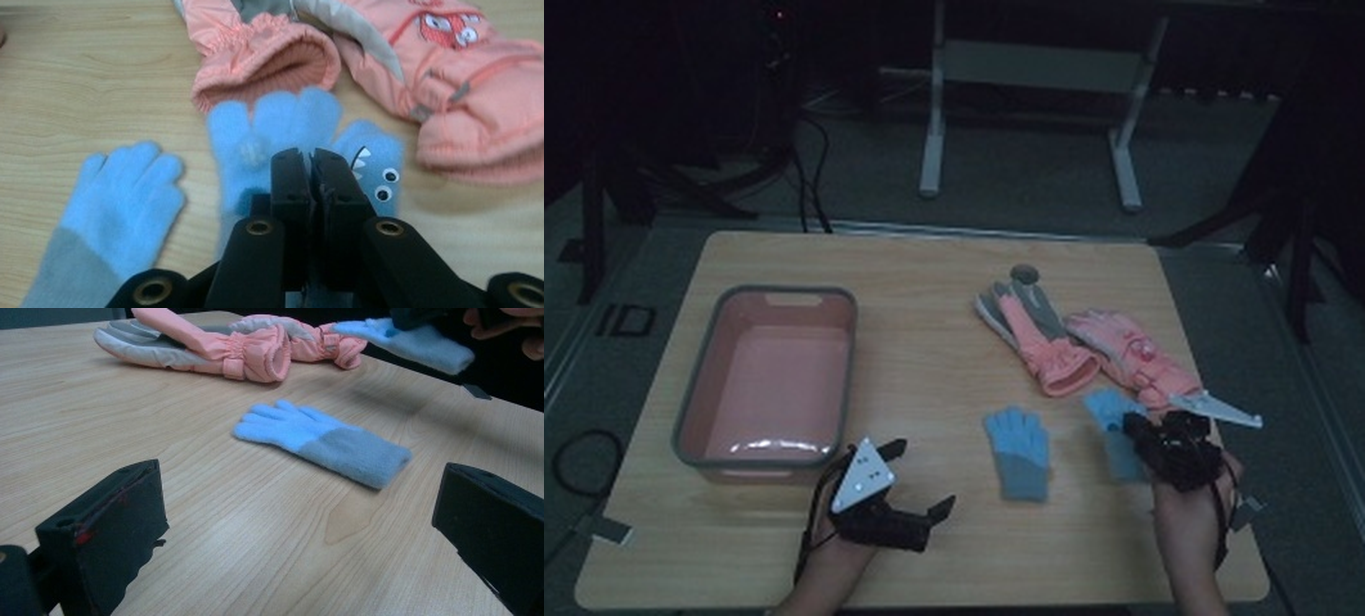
Query: Work out whether the point at <530, 265> or the point at <490, 297> is the more distant one.
Result: The point at <530, 265>
Query: Checking: how far is the point at <121, 267> from my camera right now?
Result: 175 mm
Query: Using depth, how far is the point at <121, 267> from the point at <530, 265>?
Result: 208 mm
Query: Give the depth of the point at <176, 220> relative to the camera.
Result: 199 mm
Query: Who is nearer to the camera, the point at <340, 89> or the point at <477, 254>?
Result: The point at <477, 254>
Query: Tell me the distance from the camera to the point at <517, 250>.
Result: 159 mm
Query: Let me check the distance from the point at <490, 297> to the point at <517, 250>.
Result: 137 mm
Query: Please compute the straight-line distance between the point at <340, 89> and the point at <477, 254>.
Result: 136 mm
